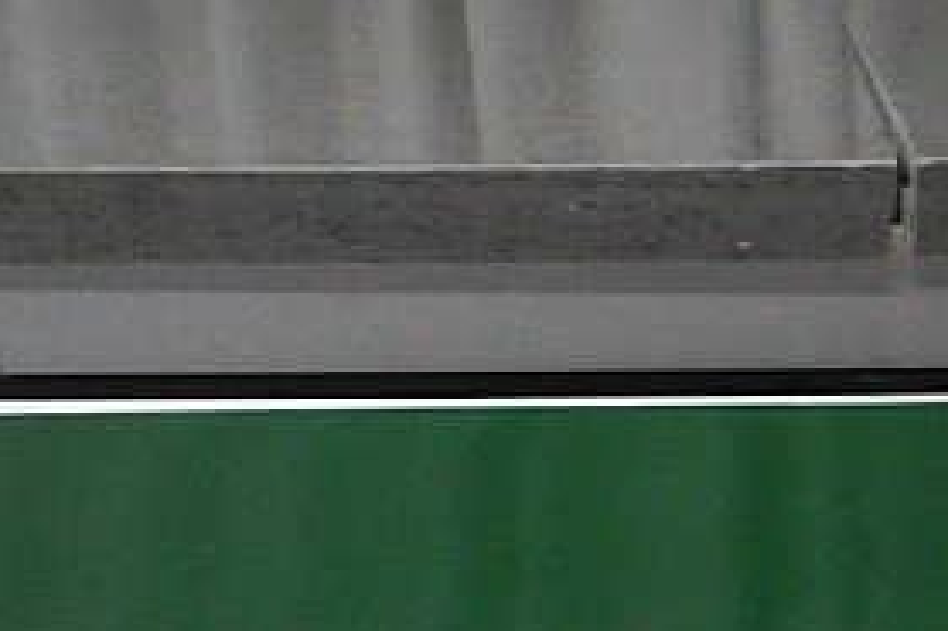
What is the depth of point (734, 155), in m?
0.639
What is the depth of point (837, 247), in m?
0.659
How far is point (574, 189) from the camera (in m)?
0.645
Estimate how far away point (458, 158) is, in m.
0.646
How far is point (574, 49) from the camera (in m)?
1.312
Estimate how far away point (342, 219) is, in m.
0.653
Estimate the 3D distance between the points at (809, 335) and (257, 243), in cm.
22.4
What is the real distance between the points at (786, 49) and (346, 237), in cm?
66.7
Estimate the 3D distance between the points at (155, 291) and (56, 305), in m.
0.043
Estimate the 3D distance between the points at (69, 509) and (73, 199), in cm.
28.1
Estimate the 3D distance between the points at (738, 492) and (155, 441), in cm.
16.1
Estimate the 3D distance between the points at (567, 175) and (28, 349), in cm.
24.1
